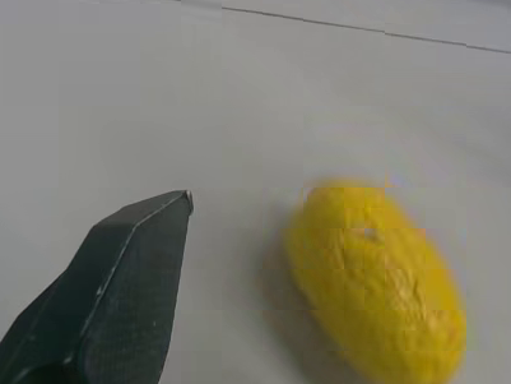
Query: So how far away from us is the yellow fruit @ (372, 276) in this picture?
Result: 0.145 m
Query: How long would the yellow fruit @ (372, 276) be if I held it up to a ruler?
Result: 0.070 m
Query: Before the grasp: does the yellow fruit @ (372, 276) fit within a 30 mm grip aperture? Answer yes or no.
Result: no
